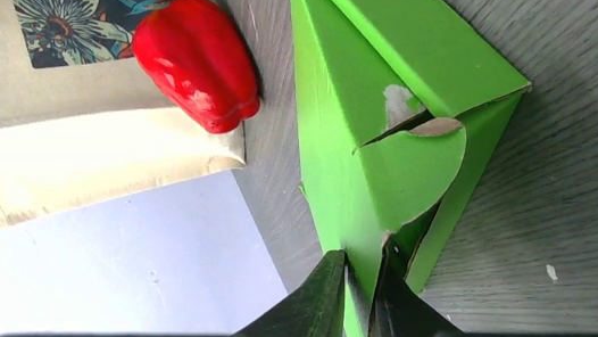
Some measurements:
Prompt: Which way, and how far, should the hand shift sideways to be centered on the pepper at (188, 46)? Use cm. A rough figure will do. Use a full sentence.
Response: Centering the tool tip on the pepper at (188, 46) calls for a sideways translation of 12 cm to the left.

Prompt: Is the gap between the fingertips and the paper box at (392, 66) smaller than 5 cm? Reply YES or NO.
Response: NO

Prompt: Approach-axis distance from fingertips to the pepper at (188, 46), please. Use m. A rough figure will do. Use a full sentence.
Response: Ignoring sideways offset, the pepper at (188, 46) is ahead of the fingertips along the gripper's pointing direction by 0.19 m.

